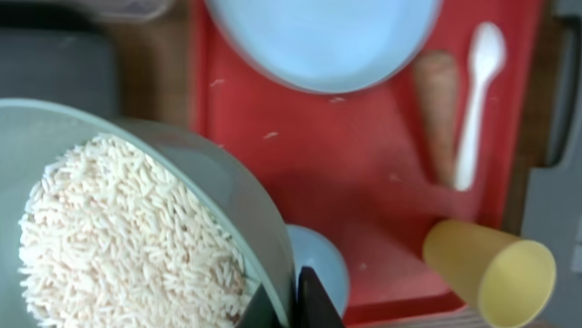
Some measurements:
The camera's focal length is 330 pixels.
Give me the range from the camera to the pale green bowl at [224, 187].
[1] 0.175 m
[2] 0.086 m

2

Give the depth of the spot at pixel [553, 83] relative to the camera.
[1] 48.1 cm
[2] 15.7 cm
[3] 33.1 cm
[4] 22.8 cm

3

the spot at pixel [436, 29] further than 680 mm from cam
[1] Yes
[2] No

2

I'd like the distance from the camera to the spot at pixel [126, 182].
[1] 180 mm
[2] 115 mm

2

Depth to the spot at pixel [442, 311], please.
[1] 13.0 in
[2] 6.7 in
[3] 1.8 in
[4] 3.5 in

1

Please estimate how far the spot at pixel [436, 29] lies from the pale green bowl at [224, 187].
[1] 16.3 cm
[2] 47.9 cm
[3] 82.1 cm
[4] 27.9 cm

4

